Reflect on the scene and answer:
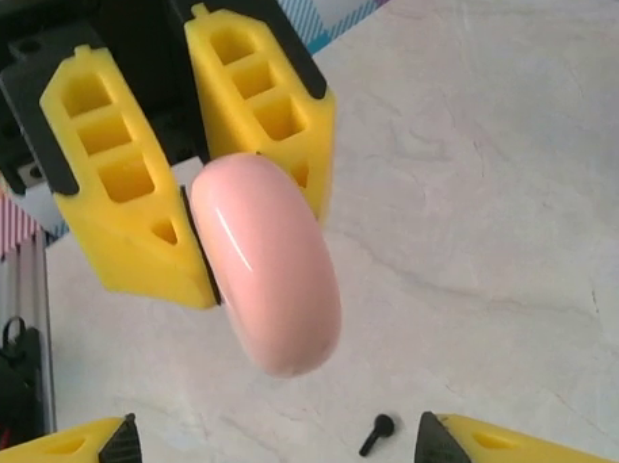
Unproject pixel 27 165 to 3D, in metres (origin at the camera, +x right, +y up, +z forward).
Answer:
(-0.091, 0.021, 0.165)

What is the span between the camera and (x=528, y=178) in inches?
18.22

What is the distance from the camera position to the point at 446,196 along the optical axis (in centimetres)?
48.7

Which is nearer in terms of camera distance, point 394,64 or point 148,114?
point 148,114

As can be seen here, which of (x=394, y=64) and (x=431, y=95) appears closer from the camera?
(x=431, y=95)

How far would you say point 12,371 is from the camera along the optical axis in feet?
1.80

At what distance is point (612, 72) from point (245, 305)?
1.695ft

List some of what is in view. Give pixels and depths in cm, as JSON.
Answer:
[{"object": "case", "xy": [268, 276], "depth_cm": 9.3}, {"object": "pale marble-like table", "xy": [546, 188], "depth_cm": 44.8}]

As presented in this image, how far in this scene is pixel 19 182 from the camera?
0.549 feet

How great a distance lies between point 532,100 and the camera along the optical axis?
518 mm

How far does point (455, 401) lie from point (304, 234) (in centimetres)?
31.2

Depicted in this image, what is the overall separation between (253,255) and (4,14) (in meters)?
0.09

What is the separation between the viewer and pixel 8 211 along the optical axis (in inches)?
29.55

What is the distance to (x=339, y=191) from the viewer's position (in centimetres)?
54.1

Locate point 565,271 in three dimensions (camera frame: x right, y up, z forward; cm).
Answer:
(18.4, -2.9, 39.6)

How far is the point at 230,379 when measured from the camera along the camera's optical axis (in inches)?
17.99

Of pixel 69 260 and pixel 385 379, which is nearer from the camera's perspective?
pixel 385 379

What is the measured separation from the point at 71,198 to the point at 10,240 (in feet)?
2.56
